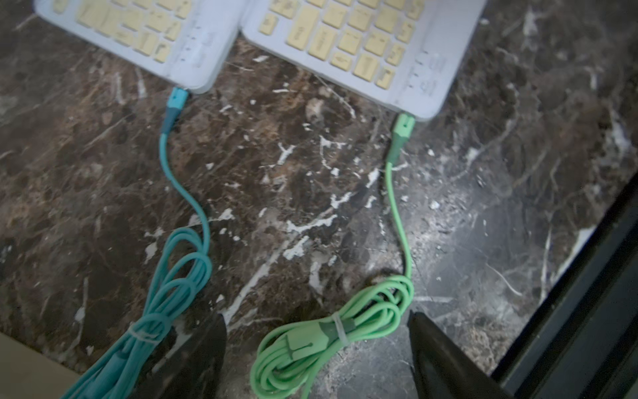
Relative to the camera, where is the green plug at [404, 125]? Axes are x right, y down, z forward; units are cm. Answer: (5.7, -4.5, 14.6)
